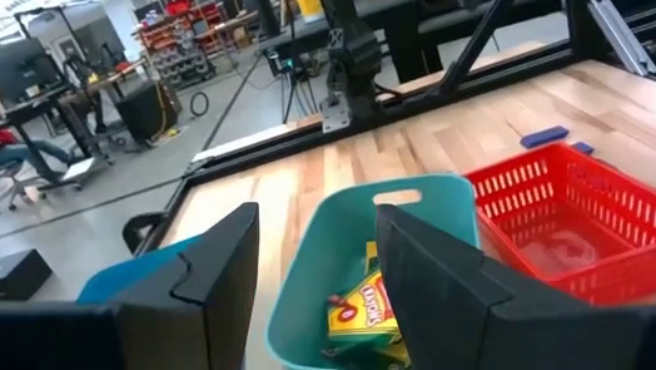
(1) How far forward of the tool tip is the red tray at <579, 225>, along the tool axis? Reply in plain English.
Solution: Still 21.3 centimeters.
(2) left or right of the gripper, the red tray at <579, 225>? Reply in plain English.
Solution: I'm going with right.
